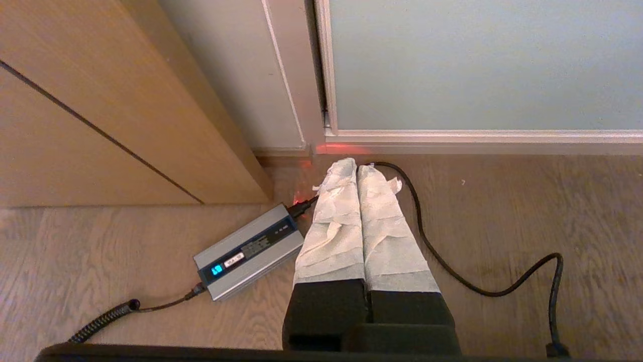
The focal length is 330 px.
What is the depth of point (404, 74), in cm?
54.4
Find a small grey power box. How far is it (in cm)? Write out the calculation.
Pixel: (233, 263)
Endpoints: (202, 282), (296, 224)
Span in pixels = √((296 - 202)² + (282 - 224)²) = 110 px
True span ≈ 22.0 cm
Depth = focal length · true span / span in pixels = 330 · 22.0 / 110 = 66.0 cm
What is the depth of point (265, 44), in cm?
45.3
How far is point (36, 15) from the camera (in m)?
0.270
